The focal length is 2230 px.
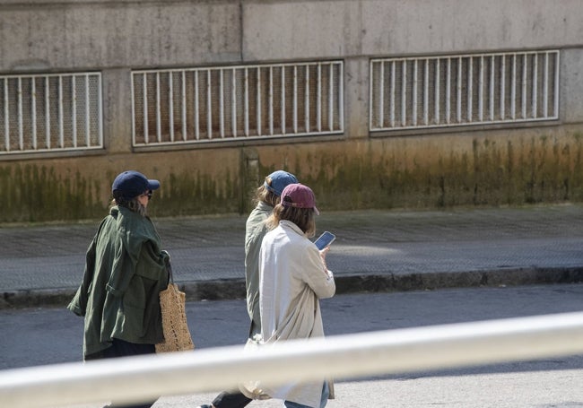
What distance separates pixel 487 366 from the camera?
48.5ft

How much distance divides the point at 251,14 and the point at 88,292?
45.9 ft

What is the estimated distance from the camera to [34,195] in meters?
24.7

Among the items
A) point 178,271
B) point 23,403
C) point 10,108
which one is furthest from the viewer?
point 10,108

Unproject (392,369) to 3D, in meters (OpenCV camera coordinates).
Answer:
(0.19, 0.30, 4.09)

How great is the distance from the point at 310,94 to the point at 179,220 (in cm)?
236

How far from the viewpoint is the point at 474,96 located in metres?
28.1

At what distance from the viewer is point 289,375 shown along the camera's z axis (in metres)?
3.76

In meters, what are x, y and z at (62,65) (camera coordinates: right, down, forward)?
(-2.53, -1.52, 24.60)

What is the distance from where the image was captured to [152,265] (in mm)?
11717

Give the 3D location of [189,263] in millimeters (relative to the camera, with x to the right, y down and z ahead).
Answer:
(-968, 563, 21204)

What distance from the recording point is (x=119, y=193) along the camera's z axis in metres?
11.8

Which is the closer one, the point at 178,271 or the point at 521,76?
the point at 178,271

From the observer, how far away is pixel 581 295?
2014 cm

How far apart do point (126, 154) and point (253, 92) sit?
1.87 metres

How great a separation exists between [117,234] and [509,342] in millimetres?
8072

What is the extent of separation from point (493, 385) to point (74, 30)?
38.3 feet

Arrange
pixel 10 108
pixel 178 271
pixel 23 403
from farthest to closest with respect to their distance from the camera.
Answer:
pixel 10 108
pixel 178 271
pixel 23 403

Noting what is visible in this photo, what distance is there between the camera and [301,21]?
2624cm

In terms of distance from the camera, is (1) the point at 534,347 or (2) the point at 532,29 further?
(2) the point at 532,29

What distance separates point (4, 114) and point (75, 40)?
119cm

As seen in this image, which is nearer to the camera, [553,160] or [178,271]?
[178,271]

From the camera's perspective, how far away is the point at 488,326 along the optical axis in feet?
12.6
